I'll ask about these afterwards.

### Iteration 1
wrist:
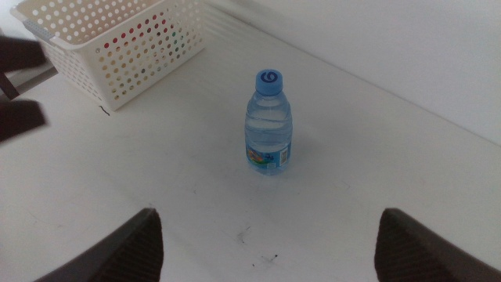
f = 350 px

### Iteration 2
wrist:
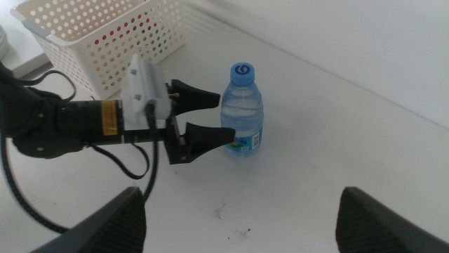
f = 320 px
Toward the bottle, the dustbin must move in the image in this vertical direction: down.
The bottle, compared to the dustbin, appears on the right side in the image.
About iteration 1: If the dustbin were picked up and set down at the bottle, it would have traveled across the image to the right.
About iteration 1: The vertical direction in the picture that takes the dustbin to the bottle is down.
